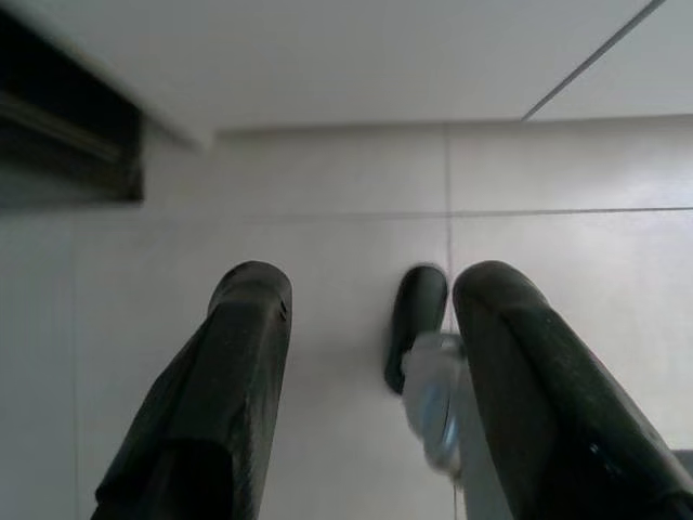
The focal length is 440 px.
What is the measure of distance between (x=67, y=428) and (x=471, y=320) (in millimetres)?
766

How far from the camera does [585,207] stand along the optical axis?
2.081 feet

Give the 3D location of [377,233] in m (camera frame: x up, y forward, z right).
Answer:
(0.037, 0.644, 0.040)

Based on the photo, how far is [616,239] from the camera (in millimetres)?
635

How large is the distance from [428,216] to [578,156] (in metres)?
0.231

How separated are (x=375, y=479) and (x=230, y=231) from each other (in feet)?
1.376

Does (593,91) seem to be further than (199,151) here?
No

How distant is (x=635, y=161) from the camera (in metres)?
0.632

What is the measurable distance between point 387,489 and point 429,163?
0.478 m

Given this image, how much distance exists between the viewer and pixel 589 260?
0.637 m

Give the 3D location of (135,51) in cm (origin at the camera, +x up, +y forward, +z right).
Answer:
(16.8, 35.4, -17.2)

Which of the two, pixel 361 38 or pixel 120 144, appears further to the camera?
pixel 120 144

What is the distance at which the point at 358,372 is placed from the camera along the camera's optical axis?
63.9cm

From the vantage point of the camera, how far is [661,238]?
0.635 m

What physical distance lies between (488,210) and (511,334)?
59.8cm

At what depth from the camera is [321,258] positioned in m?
0.646

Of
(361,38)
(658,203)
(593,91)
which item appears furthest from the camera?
(658,203)

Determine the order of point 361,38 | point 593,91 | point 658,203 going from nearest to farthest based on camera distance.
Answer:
point 361,38
point 593,91
point 658,203

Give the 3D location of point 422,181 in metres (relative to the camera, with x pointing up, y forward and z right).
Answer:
(0.113, 0.643, 0.106)

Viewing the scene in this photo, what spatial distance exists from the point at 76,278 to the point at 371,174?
0.467 m

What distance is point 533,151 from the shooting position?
0.635 m

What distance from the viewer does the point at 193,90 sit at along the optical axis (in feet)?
1.468

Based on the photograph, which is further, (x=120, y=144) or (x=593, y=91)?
(x=120, y=144)
